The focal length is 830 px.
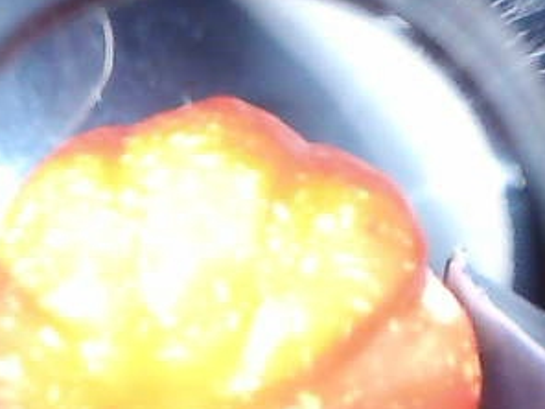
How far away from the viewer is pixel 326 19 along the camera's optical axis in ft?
0.66

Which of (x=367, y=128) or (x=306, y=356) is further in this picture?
(x=367, y=128)

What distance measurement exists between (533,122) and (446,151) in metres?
0.02

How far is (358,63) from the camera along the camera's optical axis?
0.20 m

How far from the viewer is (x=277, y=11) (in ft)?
0.66

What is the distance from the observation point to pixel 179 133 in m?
0.11

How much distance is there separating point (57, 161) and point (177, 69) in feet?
0.31

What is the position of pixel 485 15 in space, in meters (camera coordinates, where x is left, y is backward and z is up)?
(-0.047, -0.189, 0.042)

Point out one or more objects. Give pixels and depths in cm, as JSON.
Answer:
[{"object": "orange-red pumpkin", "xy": [196, 308], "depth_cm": 10.1}]

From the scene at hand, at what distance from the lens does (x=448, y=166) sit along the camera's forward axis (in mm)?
205

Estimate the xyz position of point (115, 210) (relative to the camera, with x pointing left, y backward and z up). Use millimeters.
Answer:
(20, -105, -1)

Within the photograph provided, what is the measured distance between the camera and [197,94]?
0.654ft

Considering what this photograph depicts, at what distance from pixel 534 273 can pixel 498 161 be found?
2.7cm

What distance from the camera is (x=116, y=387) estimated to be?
0.10 meters

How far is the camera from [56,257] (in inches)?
4.04

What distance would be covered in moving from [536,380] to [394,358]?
22 mm

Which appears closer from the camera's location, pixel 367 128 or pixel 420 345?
pixel 420 345
